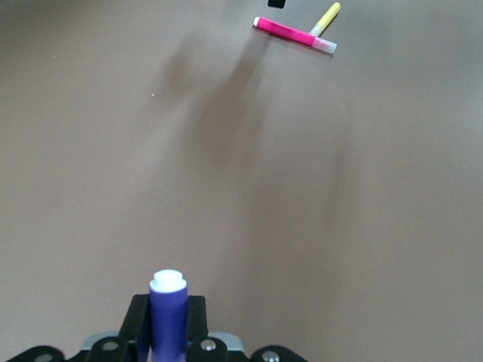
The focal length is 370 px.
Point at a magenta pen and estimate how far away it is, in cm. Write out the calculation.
Pixel: (265, 25)
Edges: (254, 21), (335, 49)
Span in the image = √((335 − 254)² + (49 − 21)²) = 86 px
True span ≈ 12.9 cm
Distance from the camera = focal length × true span / span in the image = 370 × 12.9 / 86 = 55.5 cm
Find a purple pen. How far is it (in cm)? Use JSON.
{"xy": [167, 286], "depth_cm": 14.9}
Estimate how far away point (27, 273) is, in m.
0.293
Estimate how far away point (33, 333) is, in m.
0.270
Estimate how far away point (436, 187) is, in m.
0.433
